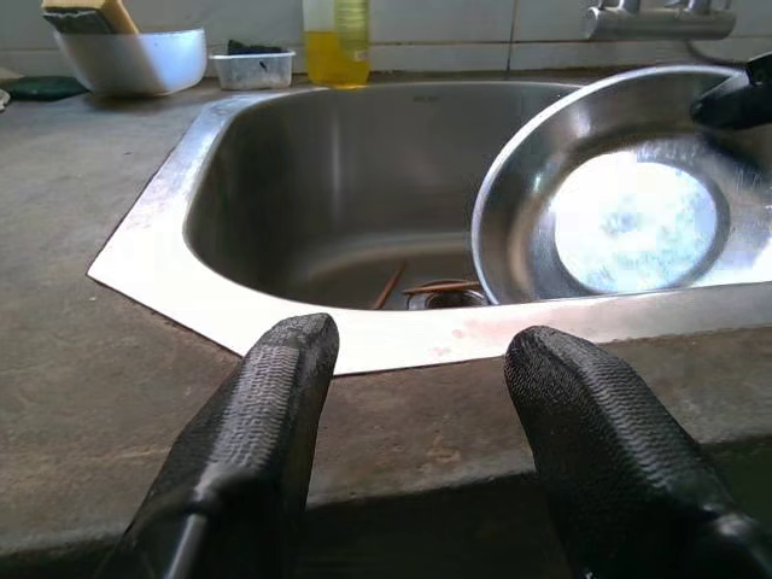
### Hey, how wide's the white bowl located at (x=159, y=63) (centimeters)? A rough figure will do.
6

